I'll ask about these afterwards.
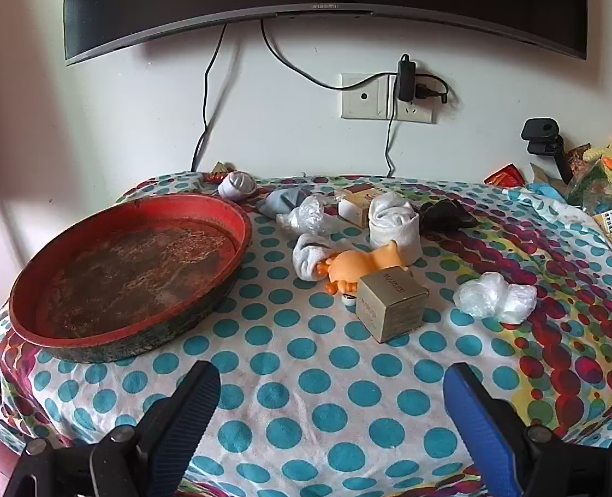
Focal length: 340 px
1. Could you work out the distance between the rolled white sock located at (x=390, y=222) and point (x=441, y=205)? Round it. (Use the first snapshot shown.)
about 0.12 m
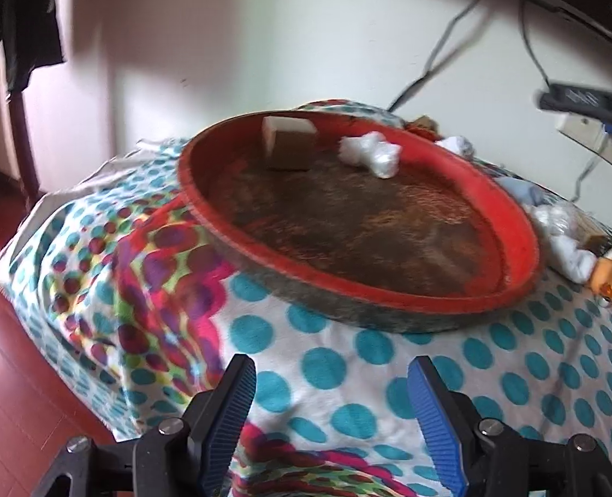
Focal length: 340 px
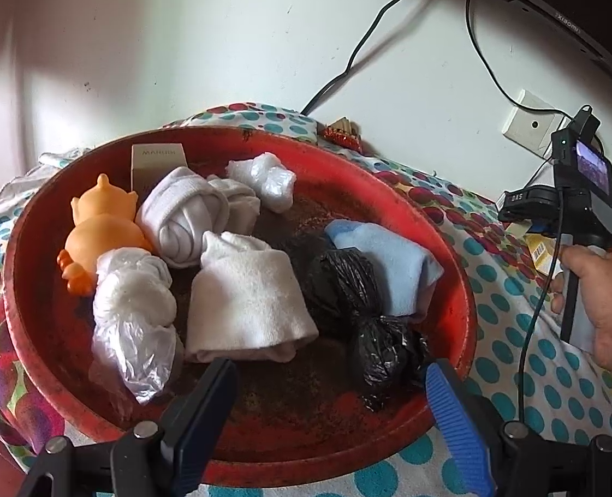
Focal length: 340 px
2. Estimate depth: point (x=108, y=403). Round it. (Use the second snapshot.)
about 0.43 m
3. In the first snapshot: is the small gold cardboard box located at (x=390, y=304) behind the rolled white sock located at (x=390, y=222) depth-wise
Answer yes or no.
no
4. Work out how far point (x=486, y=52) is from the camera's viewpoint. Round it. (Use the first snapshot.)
about 0.49 m
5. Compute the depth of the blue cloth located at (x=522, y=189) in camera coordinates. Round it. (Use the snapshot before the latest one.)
about 0.35 m
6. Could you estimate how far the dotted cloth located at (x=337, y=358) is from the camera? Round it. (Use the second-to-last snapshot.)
about 0.17 m
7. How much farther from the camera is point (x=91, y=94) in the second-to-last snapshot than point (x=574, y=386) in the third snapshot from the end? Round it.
0.56 m
